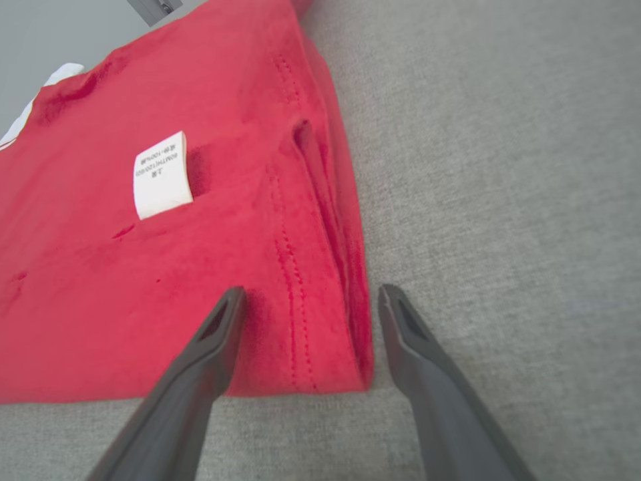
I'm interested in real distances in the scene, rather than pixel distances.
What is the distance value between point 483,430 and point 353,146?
0.090 m

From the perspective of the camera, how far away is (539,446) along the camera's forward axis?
0.063 metres

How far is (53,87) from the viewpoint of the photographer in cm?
25.5

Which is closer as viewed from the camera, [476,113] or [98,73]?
[476,113]

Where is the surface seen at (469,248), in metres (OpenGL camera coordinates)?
(0.038, -0.002, -0.087)

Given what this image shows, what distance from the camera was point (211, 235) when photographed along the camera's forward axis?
116mm

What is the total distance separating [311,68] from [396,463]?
12.7 centimetres

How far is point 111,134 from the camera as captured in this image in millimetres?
195

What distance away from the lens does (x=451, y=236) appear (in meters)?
0.090

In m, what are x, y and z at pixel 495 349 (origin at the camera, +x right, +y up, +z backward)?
(0.040, -0.025, -0.074)

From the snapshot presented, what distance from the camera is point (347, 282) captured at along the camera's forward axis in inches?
3.55

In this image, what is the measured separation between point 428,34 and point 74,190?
193mm

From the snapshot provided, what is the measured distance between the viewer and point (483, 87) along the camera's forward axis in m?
0.107

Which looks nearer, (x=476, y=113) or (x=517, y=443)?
(x=517, y=443)

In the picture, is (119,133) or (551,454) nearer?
(551,454)

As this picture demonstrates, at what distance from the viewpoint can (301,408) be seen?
0.085 meters

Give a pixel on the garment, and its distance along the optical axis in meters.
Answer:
(147, 267), 0.124 meters

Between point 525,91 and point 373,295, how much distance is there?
7.5 centimetres
